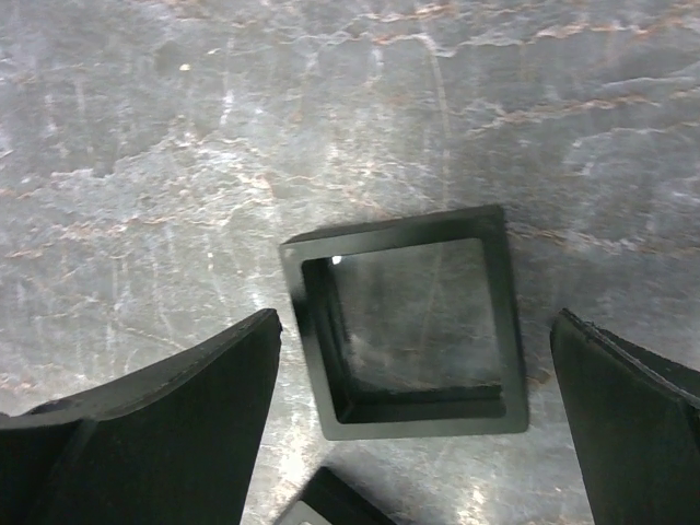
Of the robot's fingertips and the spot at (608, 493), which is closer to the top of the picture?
the robot's fingertips
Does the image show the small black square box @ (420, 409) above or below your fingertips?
below
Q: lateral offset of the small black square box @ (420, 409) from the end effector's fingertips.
right: 0.2 centimeters
